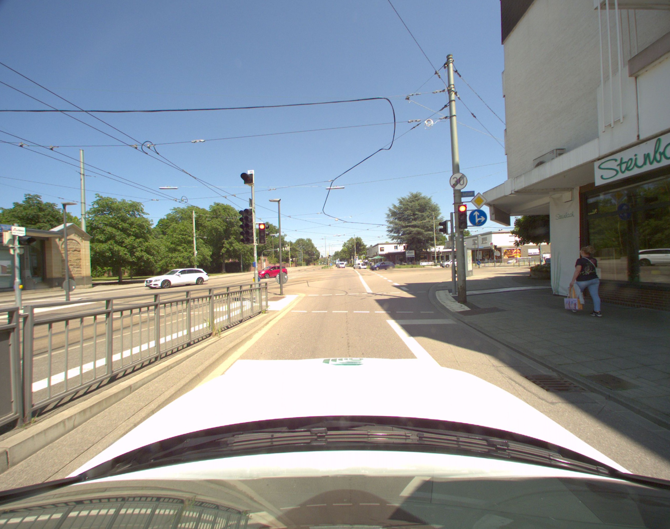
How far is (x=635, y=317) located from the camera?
523 cm

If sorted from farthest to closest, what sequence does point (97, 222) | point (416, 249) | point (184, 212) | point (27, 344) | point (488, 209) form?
point (416, 249)
point (184, 212)
point (97, 222)
point (488, 209)
point (27, 344)

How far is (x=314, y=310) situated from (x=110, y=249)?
90.2 ft

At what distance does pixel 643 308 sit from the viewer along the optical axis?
576cm

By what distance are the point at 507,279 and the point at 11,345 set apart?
62.8ft

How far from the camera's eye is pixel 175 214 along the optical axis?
159 ft

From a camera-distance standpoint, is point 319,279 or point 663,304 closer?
point 663,304

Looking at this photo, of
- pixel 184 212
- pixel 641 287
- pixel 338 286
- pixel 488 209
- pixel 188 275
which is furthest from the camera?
pixel 184 212

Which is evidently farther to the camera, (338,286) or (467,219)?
(338,286)

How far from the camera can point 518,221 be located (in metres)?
15.3

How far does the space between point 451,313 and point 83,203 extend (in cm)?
3137

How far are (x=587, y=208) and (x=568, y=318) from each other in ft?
12.5

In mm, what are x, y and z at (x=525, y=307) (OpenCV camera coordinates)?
(5183, 1227, 6986)

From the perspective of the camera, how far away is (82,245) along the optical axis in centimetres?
2146

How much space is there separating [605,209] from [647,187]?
1.00 meters

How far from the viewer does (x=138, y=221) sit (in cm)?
2686

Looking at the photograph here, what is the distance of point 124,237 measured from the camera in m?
25.7

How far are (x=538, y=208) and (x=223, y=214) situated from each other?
49132 millimetres

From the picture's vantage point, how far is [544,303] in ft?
23.4

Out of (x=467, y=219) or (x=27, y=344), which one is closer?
(x=27, y=344)

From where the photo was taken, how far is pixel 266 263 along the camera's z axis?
2831 inches

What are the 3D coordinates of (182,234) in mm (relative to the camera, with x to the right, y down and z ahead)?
(-24648, -4420, 39433)

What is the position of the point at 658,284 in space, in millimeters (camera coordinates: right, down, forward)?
(7213, 469, 5673)
